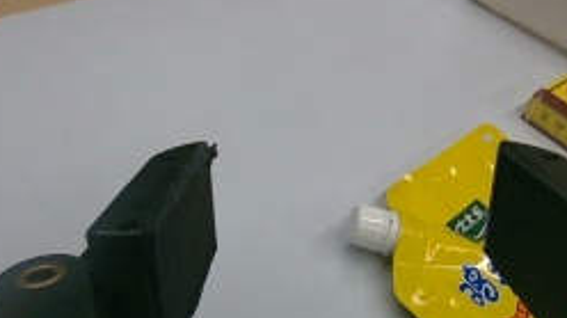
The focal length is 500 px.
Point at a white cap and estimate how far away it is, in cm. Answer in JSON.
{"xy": [373, 223], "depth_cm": 23.3}
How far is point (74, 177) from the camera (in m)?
0.248
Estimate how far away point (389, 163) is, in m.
0.299
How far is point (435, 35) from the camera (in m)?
0.414
